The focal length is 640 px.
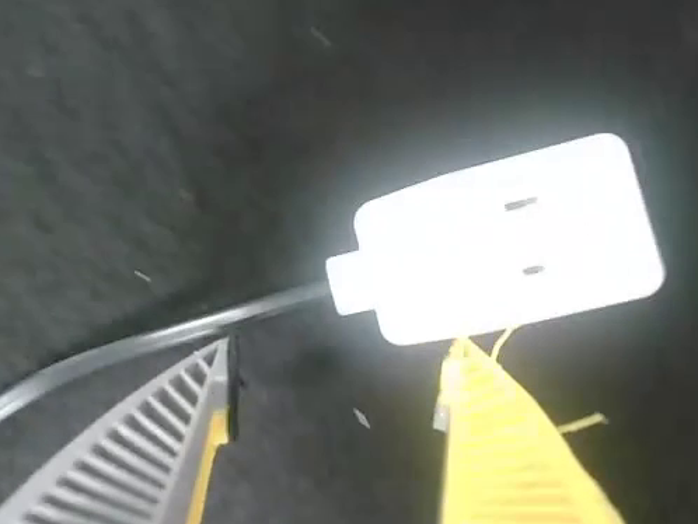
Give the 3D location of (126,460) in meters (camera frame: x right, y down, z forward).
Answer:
(-0.032, 0.029, 0.090)

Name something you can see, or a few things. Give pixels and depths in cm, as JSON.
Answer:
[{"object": "outlet socket", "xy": [503, 240], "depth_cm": 12.0}]

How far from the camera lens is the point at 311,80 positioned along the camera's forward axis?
13.4cm

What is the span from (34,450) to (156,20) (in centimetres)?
10.1

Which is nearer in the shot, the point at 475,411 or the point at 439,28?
the point at 475,411

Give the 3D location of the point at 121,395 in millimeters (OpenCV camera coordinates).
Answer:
(-53, 31, 144)

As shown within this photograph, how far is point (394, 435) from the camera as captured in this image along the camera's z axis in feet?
0.50

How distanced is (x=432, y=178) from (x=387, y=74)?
24 mm

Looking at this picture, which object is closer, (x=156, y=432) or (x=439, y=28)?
(x=156, y=432)

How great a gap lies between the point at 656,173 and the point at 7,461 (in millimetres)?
160

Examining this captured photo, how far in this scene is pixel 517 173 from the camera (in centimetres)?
11.8

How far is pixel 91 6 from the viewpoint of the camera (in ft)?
0.42

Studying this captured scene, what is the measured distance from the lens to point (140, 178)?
135 mm

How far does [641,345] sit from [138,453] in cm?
11.4

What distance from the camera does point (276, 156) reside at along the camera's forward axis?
0.447ft

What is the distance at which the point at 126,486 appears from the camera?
0.282 feet

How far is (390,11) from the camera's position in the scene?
13.2cm

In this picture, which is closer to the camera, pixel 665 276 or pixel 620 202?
pixel 620 202
